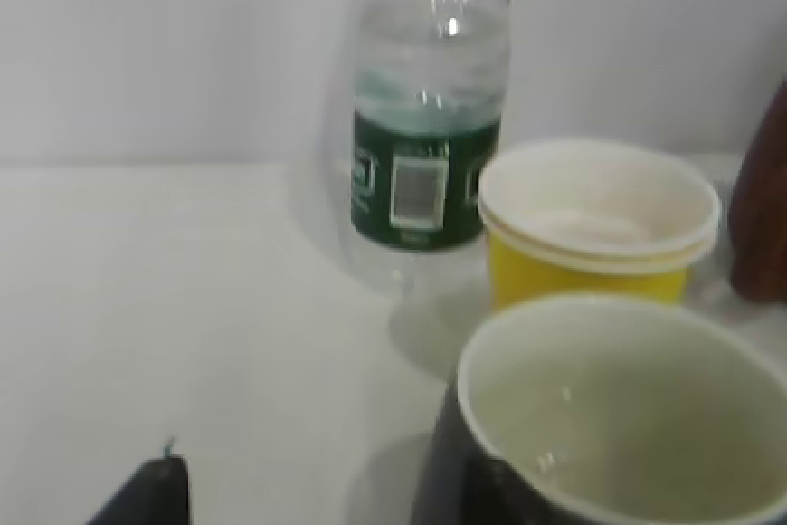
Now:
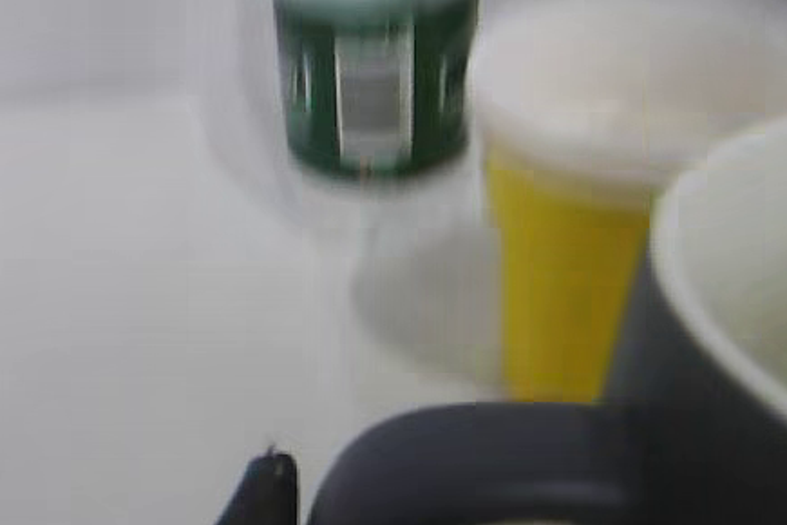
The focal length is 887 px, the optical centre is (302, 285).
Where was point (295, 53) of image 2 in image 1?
[365, 160]
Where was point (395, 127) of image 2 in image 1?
[430, 218]
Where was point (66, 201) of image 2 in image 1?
[184, 243]
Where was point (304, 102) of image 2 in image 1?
[368, 193]
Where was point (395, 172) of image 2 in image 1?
[427, 247]
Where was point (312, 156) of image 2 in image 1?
[368, 229]
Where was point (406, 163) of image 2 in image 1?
[435, 242]
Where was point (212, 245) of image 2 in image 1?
[291, 284]
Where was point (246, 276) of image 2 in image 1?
[315, 308]
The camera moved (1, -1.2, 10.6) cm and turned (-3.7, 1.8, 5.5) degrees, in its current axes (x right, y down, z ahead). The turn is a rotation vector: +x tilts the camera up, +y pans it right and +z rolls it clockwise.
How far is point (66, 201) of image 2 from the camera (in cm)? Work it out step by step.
Match in image 1: (184, 243)
Lens distortion: small
Corrected for the turn = (184, 243) rotated by (3.7, -1.8, -5.5) degrees = (149, 198)
Shift in x = 149 - 66 = 83 px
Pixels from centre = 149 - 302 = -153 px
Depth = (focal length · move right - pixels from centre · move ahead) / shift = (887 · 1 - (-153) · 10.6) / 83 = (887 - (-1621.8)) / 83 = 2508.8 / 83 = 30.2 cm
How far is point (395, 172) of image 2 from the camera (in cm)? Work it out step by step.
Match in image 1: (427, 247)
Lens distortion: small
Corrected for the turn = (427, 247) rotated by (3.7, -1.8, -5.5) degrees = (392, 179)
Shift in y = 179 - 172 = 7 px, too small to triangulate
Estimated depth ≈ 25.3 cm
